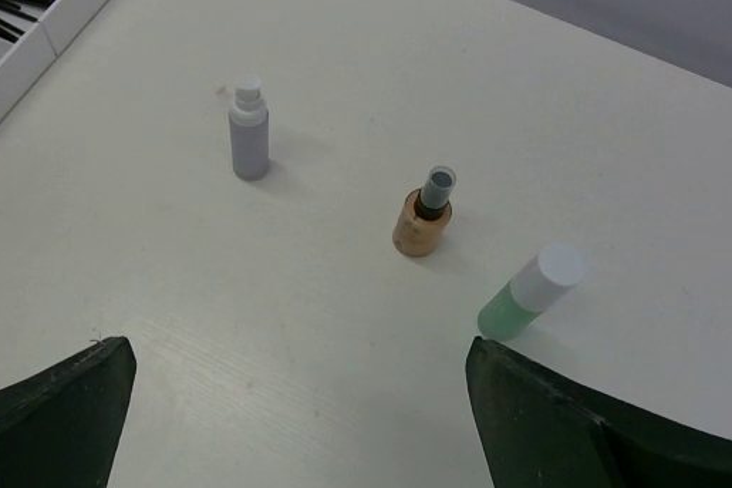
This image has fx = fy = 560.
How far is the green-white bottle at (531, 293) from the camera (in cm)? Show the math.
Physical size ≈ 2.8 cm
Opposite edges: (516, 275), (544, 309)
Size in the image = √((544 − 516)² + (309 − 275)²) = 44 px
Distance = focal length × physical size ÷ size in the image = 560 × 2.8 ÷ 44 = 35.6 cm
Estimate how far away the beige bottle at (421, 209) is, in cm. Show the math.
Physical size ≈ 3.3 cm
Opposite edges: (405, 203), (448, 220)
Size in the image = √((448 − 405)² + (220 − 203)²) = 46 px
Distance = focal length × physical size ÷ size in the image = 560 × 3.3 ÷ 46 = 40.2 cm
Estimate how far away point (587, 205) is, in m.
0.48
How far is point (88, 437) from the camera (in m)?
0.12
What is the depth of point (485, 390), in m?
0.13
